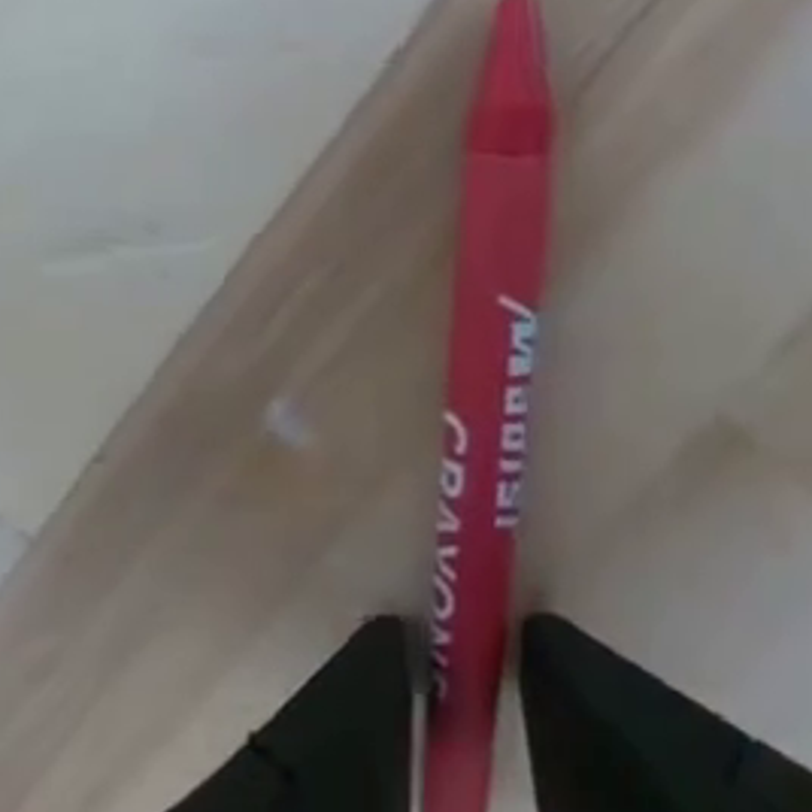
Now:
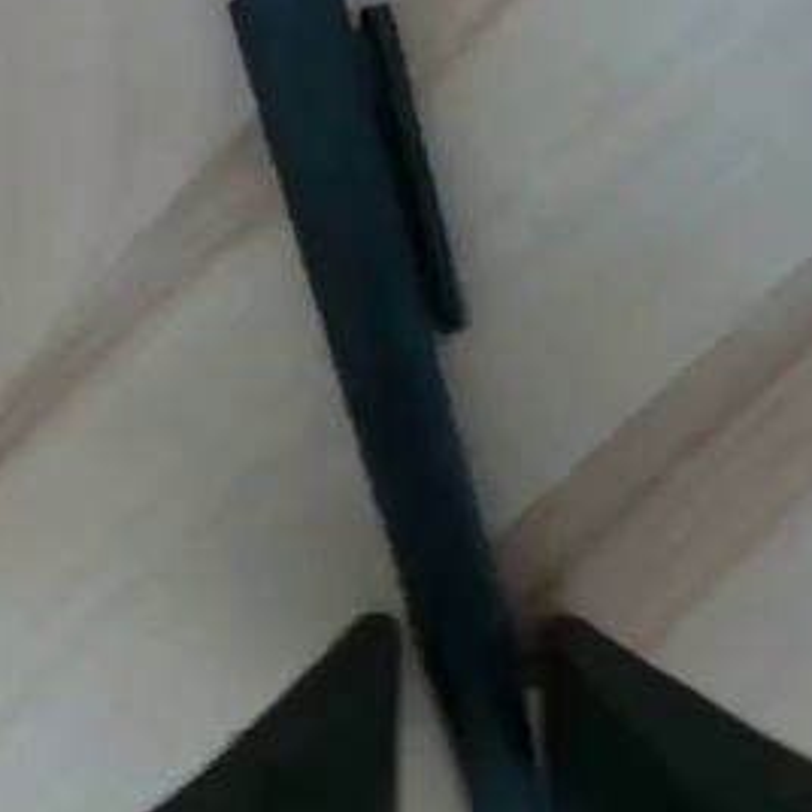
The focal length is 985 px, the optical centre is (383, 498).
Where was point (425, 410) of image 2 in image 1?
moved
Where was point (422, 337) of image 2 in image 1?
moved
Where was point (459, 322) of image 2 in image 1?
moved
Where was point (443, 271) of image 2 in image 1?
moved
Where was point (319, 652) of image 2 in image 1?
on the gripper
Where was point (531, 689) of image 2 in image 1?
on the gripper
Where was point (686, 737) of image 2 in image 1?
on the gripper
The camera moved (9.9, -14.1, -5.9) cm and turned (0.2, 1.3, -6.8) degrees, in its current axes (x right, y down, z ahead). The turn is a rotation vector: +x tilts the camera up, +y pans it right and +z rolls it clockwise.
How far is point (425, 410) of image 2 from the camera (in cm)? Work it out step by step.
Match in image 1: it moved, so can't triangulate
Estimated depth ≈ 8.3 cm
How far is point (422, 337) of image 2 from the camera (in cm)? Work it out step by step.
Match in image 1: it moved, so can't triangulate
Estimated depth ≈ 8.1 cm
